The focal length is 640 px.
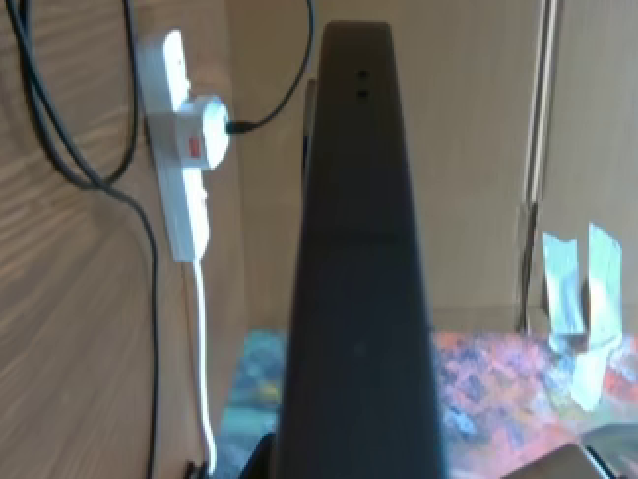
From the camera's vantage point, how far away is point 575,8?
0.878 metres

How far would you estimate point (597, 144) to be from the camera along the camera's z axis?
950 millimetres

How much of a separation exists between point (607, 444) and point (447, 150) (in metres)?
0.645

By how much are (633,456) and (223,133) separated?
1.036 m

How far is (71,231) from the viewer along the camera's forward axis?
1.244ft

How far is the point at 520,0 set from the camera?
0.875 metres

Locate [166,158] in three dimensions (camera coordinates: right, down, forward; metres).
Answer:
(-0.127, -0.067, 0.532)

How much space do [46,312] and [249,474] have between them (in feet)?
0.981

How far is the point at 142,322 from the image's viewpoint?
1.667 ft

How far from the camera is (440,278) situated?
103.4 cm

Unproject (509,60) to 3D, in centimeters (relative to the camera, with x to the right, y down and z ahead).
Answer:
(26.7, -25.2, 90.3)

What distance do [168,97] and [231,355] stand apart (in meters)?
0.472

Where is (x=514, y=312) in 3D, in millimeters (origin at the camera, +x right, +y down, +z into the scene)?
(322, 120, 1058)

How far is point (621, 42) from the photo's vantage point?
2.936ft

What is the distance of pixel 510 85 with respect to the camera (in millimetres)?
916

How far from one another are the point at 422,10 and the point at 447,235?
0.337 metres

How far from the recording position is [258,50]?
0.901 metres

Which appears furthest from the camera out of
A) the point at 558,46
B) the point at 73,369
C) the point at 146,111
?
the point at 558,46

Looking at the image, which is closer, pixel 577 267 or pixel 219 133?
pixel 219 133

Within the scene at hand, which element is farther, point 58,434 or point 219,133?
point 219,133

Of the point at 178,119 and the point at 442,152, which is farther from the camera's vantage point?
the point at 442,152

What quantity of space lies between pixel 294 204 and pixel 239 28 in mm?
267

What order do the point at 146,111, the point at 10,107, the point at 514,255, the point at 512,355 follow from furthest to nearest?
1. the point at 512,355
2. the point at 514,255
3. the point at 146,111
4. the point at 10,107
